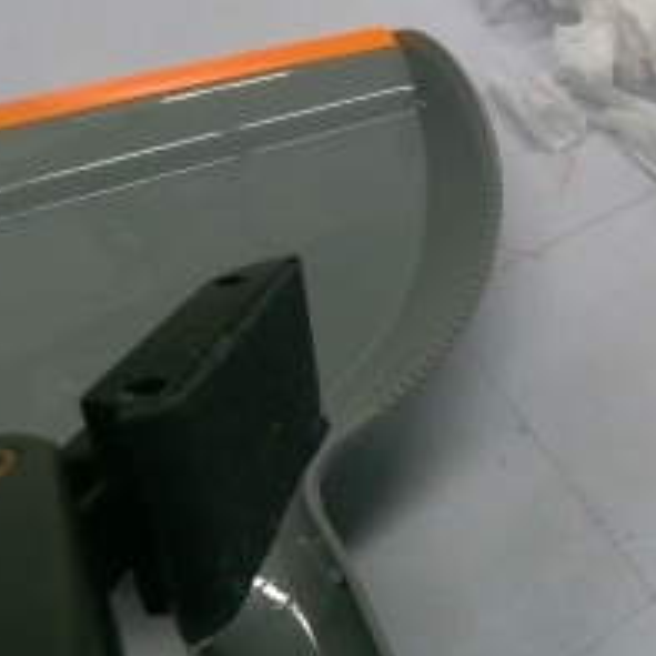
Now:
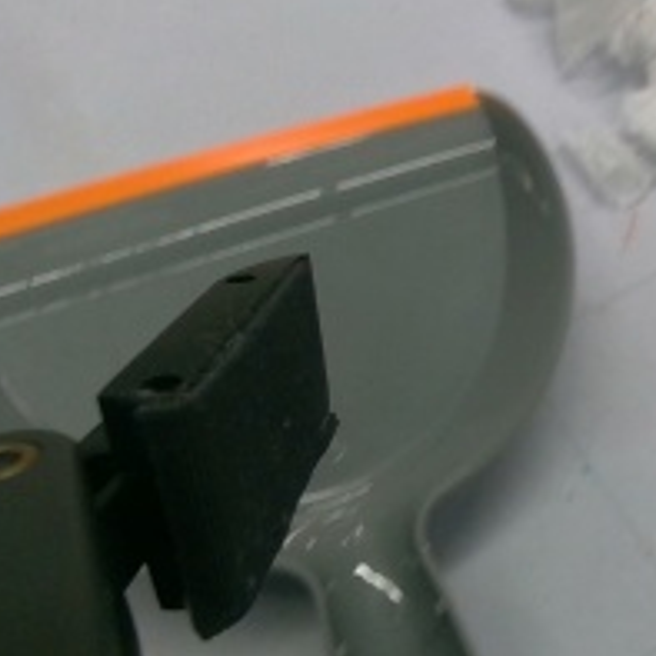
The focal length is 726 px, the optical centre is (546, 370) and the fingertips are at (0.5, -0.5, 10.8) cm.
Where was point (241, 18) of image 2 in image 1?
out of view
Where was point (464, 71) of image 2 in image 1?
[379, 12]
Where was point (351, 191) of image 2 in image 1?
[251, 131]
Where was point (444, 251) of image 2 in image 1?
[357, 195]
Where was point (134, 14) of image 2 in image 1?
out of view
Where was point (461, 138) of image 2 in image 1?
[375, 84]
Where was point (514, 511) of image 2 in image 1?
[439, 478]
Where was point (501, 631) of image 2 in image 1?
[421, 618]
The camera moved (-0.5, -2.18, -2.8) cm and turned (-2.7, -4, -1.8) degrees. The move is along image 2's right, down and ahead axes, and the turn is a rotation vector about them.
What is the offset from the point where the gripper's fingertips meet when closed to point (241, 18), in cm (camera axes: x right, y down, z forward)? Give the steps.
Match in image 1: out of view, so can't triangulate
Estimated depth ~ 26.5 cm
Right of the camera ~ -11.3 cm
Down from the camera ~ -13.0 cm
Offset = (right, down, depth) - fingertips = (-11.3, -13.0, 26.5) - (0.5, -0.5, 10.8) = (-11.8, -12.5, 15.7) cm
Between the fingers? no
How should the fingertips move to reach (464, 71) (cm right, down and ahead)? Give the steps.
Match in image 1: (379, 12)
Lens distortion: small
With the camera's turn undone = (379, 12) rotated by (2.7, 4, 1.8) degrees = (440, -31)
Shift in y = -31 - 71 = -102 px
Pixels from centre = -31 - 370 = -401 px
Depth = (focal length * move down - pixels from centre * move ahead) / shift = (726 * (-2.18) - (-401) * (-2.8)) / (-102) = (-1582.68 - 1122.8) / (-102) = -2705.48 / (-102) = 26.5 cm
Right of the camera = (x - centre x) * depth / focal length = (464 - 546) * 26.5 / 726 = -3.0 cm
Down from the camera = (y - centre y) * depth / focal length = (71 - 370) * 26.5 / 726 = -10.9 cm
Offset = (right, down, depth) - fingertips = (-3.0, -10.9, 26.5) - (0.5, -0.5, 10.8) = (-3.5, -10.4, 15.7) cm
Between the fingers? no
